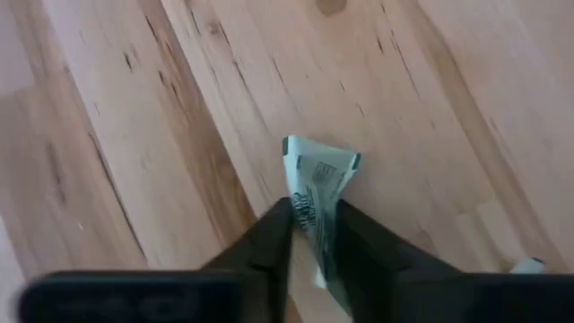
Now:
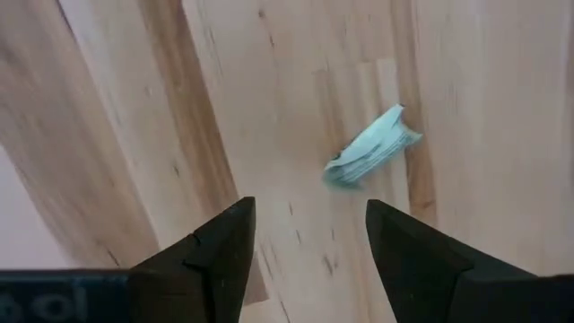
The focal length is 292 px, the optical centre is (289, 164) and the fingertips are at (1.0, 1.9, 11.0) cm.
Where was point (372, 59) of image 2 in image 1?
[470, 208]
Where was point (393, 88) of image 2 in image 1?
[509, 234]
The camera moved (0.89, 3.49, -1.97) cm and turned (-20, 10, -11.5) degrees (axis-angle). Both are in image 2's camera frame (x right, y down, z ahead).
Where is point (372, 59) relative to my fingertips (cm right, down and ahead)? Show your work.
Same point in image 1: (470, 208)
Lens distortion: small
With the camera's turn undone = (470, 208) rotated by (20, -10, 11.5) degrees = (403, 134)
Parallax in y = 134 - 59 = 75 px
Pixels from centre = 134 - 164 = -30 px
Depth = (focal length * move down - pixels from centre * move ahead) / parallax = (292 * 3.49 - (-30) * (-1.97)) / 75 = (1019.08 - 59.1) / 75 = 959.98 / 75 = 12.8 cm
Right of the camera = (x - centre x) * depth / focal length = (372 - 289) * 12.8 / 292 = 3.6 cm
Down from the camera = (y - centre y) * depth / focal length = (59 - 164) * 12.8 / 292 = -4.6 cm
From the fingertips = (right, down, depth) - fingertips = (3.6, -4.6, 12.8) - (1.0, 1.9, 11.0) = (2.6, -6.5, 1.8) cm
Would closing now pinch that exact spot? no
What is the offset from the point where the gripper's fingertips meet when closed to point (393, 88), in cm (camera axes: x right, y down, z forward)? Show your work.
Same point in image 1: (509, 234)
Lens distortion: small
With the camera's turn undone = (509, 234) rotated by (20, -10, 11.5) degrees = (425, 161)
Parallax in y = 161 - 88 = 73 px
Pixels from centre = 161 - 164 = -3 px
Depth = (focal length * move down - pixels from centre * move ahead) / parallax = (292 * 3.49 - (-3) * (-1.97)) / 73 = (1019.08 - 5.91) / 73 = 1013.17 / 73 = 13.9 cm
Right of the camera = (x - centre x) * depth / focal length = (393 - 289) * 13.9 / 292 = 5.0 cm
Down from the camera = (y - centre y) * depth / focal length = (88 - 164) * 13.9 / 292 = -3.6 cm
From the fingertips = (right, down, depth) - fingertips = (5.0, -3.6, 13.9) - (1.0, 1.9, 11.0) = (4.0, -5.5, 2.9) cm
Would closing now pinch that exact spot? no
